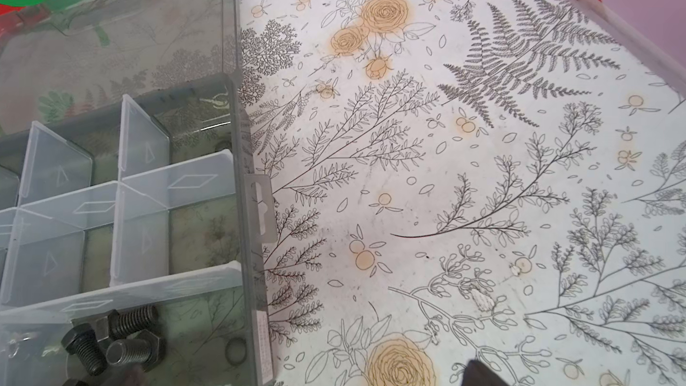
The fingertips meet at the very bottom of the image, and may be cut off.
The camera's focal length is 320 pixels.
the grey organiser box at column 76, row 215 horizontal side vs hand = left
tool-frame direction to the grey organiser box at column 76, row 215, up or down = down
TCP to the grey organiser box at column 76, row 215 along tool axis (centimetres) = 14.0
